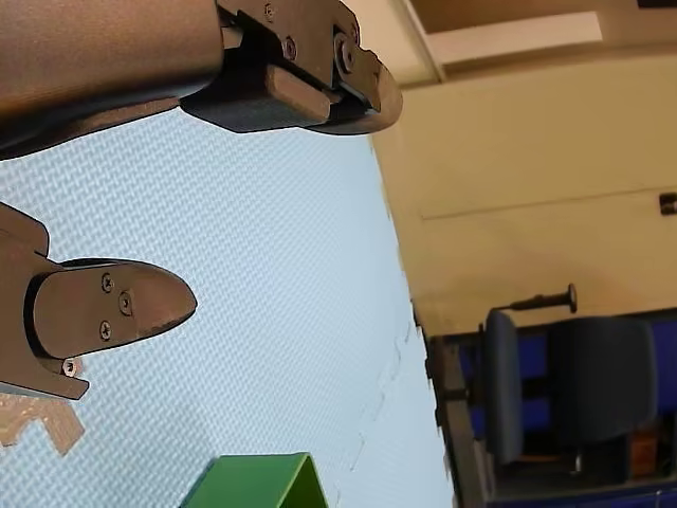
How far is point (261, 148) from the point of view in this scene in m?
0.39

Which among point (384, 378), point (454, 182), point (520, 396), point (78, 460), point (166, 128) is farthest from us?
point (454, 182)

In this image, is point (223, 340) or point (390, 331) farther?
point (390, 331)

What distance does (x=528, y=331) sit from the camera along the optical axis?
2.33m

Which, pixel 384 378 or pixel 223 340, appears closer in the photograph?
pixel 223 340

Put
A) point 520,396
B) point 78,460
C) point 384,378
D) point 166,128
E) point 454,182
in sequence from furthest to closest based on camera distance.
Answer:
1. point 454,182
2. point 520,396
3. point 384,378
4. point 166,128
5. point 78,460

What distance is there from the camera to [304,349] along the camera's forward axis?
1.326 feet

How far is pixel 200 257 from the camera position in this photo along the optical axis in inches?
12.44

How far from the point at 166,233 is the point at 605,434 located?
2063mm

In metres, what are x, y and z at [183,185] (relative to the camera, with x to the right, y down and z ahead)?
(-0.046, -0.046, 0.311)

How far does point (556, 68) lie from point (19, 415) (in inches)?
88.61

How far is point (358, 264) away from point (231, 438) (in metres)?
0.22

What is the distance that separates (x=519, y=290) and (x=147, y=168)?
2260 mm

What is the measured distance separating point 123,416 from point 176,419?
0.04 m

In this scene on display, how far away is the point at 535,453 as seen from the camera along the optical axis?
2727mm

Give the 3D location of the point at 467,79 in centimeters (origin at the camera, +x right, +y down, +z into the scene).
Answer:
(59.1, -70.2, 221.5)

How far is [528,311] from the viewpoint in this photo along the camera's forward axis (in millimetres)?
2336

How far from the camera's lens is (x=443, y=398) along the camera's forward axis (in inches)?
86.75

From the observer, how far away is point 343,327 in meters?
0.47

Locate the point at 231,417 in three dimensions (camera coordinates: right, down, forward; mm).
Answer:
(-26, 57, 321)

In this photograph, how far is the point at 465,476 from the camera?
270.4 cm

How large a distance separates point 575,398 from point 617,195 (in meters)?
0.69

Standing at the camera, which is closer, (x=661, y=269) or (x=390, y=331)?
(x=390, y=331)
